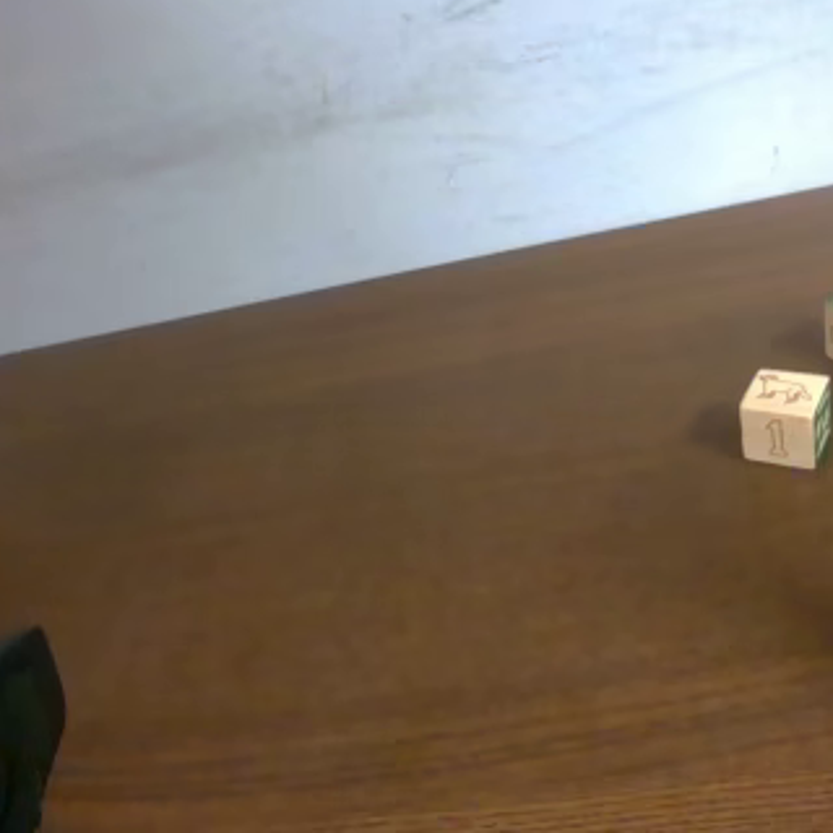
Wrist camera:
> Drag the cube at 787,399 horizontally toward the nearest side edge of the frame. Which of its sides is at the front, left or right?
right
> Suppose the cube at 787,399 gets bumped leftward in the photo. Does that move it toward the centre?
yes
